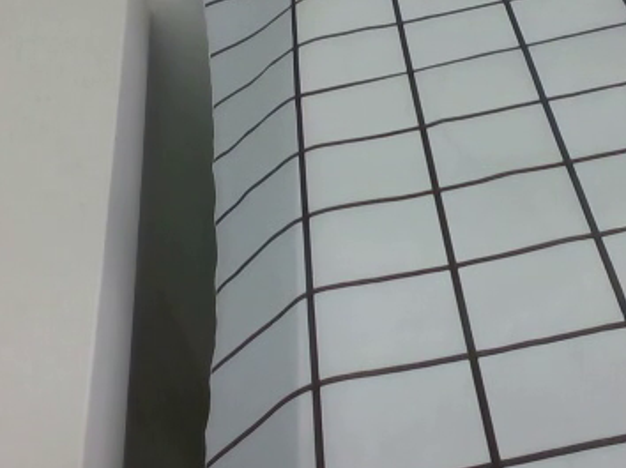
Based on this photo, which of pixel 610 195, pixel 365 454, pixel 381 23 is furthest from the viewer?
pixel 381 23

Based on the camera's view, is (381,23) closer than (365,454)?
No

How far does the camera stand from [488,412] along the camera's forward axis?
12.40 inches

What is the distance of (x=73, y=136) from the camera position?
46.5 cm

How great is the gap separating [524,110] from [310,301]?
12.0 cm

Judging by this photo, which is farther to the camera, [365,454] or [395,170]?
[395,170]

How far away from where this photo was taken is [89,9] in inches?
21.50

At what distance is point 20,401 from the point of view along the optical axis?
35.7 centimetres

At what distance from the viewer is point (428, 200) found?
15.28 inches

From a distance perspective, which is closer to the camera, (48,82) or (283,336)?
(283,336)

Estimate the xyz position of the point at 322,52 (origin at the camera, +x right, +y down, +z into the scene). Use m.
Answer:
(0.004, -0.081, 0.477)

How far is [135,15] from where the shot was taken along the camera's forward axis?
0.550m

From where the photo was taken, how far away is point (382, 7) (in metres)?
0.495

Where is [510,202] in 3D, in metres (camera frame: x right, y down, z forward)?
(0.070, -0.011, 0.378)

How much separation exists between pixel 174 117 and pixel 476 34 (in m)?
0.227

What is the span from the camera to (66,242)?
413 millimetres

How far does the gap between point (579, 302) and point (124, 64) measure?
0.262 metres

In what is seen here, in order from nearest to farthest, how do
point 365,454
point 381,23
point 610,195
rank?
1. point 365,454
2. point 610,195
3. point 381,23

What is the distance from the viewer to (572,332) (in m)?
0.329

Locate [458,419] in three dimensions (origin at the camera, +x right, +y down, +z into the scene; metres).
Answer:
(0.043, 0.054, 0.315)

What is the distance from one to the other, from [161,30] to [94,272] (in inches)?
9.74

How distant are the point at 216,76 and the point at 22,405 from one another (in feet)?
0.643
